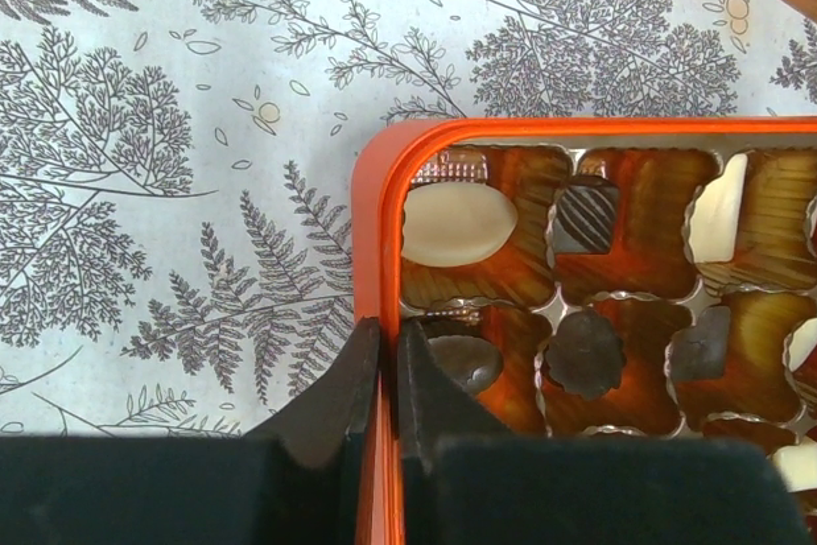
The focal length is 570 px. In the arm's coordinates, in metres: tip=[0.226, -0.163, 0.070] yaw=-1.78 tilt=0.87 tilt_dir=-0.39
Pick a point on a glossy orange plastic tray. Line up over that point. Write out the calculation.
Glossy orange plastic tray: pixel (375, 230)
Going straight down, the gripper lands at: (357, 307)
Offset right in the image ≈ -0.007 m, after correcting for the viewing angle (in raw pixels, the point is right of the landing spot)
Offset up in the image ≈ 0.026 m
Image right, in the arm's axes = (cos(yaw), sin(yaw)) = (cos(-1.78), sin(-1.78)) = (-0.208, -0.978)
Image up, in the arm's axes = (-sin(yaw), cos(yaw)) = (0.978, -0.208)
Move = offset right × image right + offset up × image up = -0.007 × (-0.208, -0.978) + 0.026 × (0.978, -0.208) = (0.027, 0.001) m
Goal = tip + move = (0.226, -0.163) + (0.027, 0.001) = (0.253, -0.162) m
Distance to move = √(0.027² + 0.001²) = 0.027 m
Already lined up (within 0.02 m)? 0.027 ≥ 0.02, so no
